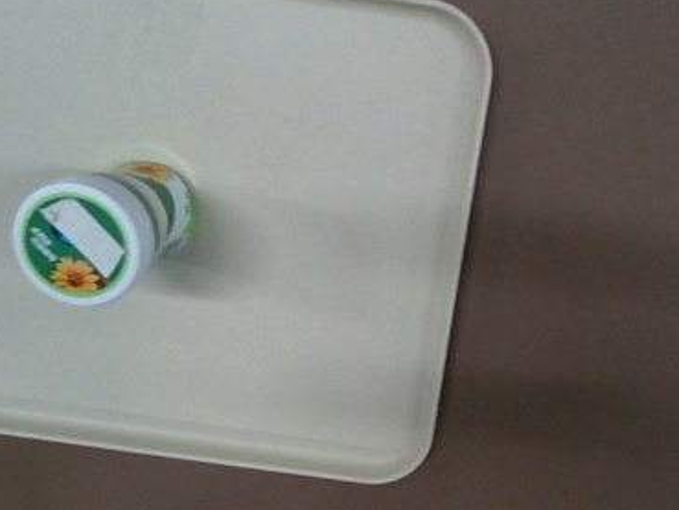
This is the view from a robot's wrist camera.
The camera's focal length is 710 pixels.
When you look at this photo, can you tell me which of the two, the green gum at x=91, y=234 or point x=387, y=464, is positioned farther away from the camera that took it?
Point x=387, y=464, by depth.
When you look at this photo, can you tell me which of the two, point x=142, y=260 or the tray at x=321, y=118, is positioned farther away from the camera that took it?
The tray at x=321, y=118, by depth.
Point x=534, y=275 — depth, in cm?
I'd estimate 38.0 cm.
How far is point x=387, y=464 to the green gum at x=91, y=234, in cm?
My estimate is 21.8 cm.
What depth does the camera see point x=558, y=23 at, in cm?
The depth is 34.6 cm.
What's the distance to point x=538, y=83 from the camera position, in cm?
Looks like 35.5 cm.
